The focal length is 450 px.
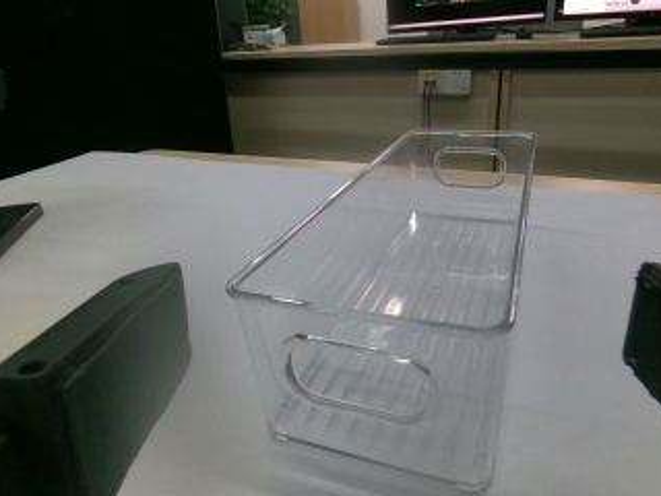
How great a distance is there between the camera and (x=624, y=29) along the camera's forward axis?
132.6 centimetres

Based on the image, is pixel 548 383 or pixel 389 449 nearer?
pixel 389 449

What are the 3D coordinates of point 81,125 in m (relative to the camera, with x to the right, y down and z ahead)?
(-0.747, -0.371, 1.406)

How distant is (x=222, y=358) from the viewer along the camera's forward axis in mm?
244

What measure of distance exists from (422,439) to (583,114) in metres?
1.447

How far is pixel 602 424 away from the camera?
181 millimetres

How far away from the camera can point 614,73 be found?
48.21 inches

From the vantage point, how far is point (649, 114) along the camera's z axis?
123.4 cm

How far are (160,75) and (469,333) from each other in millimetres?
1556

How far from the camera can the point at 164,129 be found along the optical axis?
155.2cm

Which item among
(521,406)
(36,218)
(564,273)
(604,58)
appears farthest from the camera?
(604,58)

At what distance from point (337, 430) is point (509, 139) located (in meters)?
0.248

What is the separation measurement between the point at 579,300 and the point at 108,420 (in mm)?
262

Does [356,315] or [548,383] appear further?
[548,383]

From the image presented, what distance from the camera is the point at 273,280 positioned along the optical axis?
19.6 cm

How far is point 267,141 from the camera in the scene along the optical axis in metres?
1.832

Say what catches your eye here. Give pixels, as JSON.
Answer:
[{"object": "clear plastic bin", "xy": [414, 300]}]

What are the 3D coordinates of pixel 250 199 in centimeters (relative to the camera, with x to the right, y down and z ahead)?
(-7.9, -4.9, 46.2)
